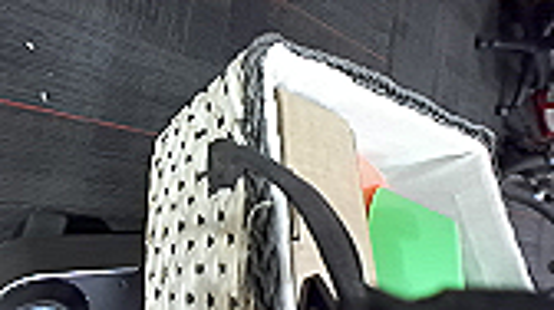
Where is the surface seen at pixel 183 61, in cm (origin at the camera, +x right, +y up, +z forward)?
(-20.7, 23.5, 67.8)

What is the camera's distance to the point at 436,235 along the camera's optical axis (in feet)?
1.12

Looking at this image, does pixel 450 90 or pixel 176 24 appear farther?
pixel 450 90

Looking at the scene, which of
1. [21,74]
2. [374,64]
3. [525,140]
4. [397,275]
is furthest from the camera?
[525,140]

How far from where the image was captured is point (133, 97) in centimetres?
62.2

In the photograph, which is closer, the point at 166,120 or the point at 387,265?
the point at 387,265

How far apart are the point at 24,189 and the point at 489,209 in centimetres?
73.7

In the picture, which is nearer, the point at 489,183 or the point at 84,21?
the point at 489,183

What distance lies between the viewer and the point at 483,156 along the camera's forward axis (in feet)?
1.26

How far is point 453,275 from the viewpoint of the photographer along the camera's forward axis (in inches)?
12.87

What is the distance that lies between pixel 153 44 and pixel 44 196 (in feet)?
1.22

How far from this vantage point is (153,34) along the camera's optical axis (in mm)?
640

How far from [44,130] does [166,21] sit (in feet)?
1.10

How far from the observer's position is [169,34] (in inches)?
25.92

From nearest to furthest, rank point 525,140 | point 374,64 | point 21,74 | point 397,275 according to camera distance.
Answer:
1. point 397,275
2. point 21,74
3. point 374,64
4. point 525,140

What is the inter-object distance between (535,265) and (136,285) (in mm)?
2716

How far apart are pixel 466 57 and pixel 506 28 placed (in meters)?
0.52

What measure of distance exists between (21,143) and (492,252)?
0.75 metres

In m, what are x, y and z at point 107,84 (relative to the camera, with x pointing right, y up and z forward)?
(-0.335, 0.160, 0.594)

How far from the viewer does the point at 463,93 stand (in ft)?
4.63

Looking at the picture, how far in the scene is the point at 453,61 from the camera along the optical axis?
133.9 cm

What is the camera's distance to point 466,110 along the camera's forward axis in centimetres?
144.5

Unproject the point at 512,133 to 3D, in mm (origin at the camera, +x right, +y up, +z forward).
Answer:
(1463, 180, 1789)
